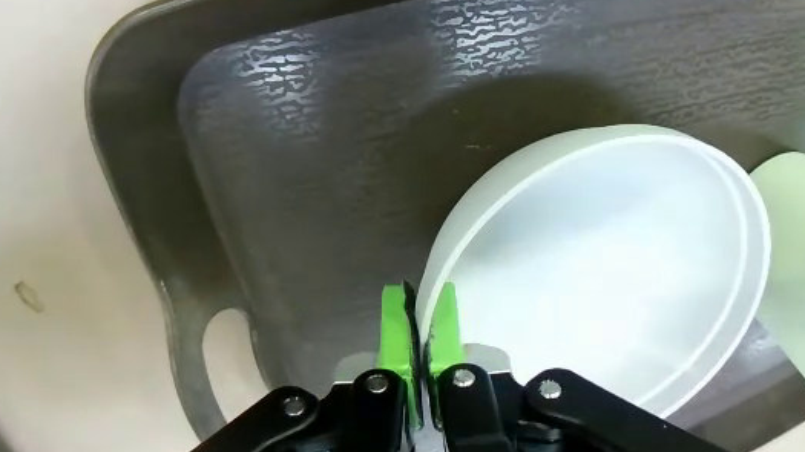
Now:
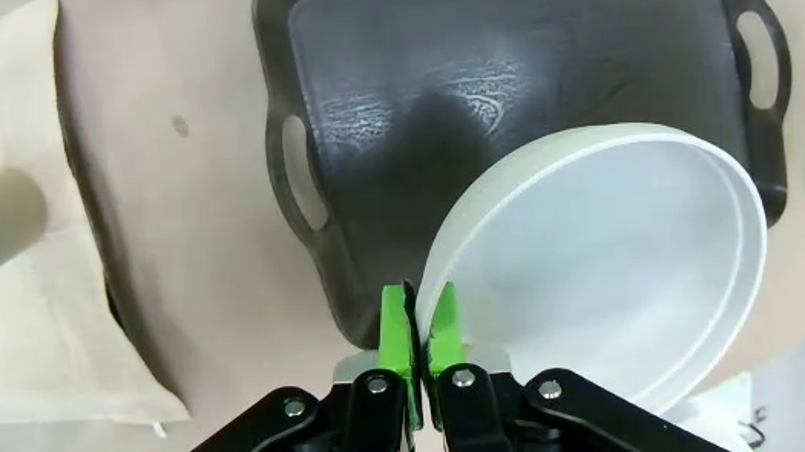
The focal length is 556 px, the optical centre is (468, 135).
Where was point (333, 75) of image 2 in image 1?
[294, 223]
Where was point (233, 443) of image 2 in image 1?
on the gripper
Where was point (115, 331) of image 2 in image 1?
out of view
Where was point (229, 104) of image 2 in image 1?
[96, 266]
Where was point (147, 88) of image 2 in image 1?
out of view
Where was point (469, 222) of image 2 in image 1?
moved
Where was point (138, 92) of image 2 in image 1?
out of view
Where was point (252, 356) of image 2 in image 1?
out of view
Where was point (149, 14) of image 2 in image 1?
out of view
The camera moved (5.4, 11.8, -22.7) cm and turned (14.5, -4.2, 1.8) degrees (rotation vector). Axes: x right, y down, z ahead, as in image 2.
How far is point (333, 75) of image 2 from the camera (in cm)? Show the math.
In image 1: (294, 223)
Lens distortion: small
Without the rotation = (294, 223) rotated by (-14.5, 4.2, -1.8) degrees = (332, 378)
Disparity in y = 378 - 75 = 303 px
Pixels from centre = 378 - 135 = 243 px
Depth = (focal length · move down - pixels from centre · move ahead) / disparity = (556 · 11.8 - 243 · (-22.7)) / 303 = (6560.8 - (-5516.1)) / 303 = 12076.9 / 303 = 39.9 cm
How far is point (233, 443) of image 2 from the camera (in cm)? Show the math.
In image 1: it moves with the camera, so can't triangulate
Estimated depth ≈ 8.4 cm
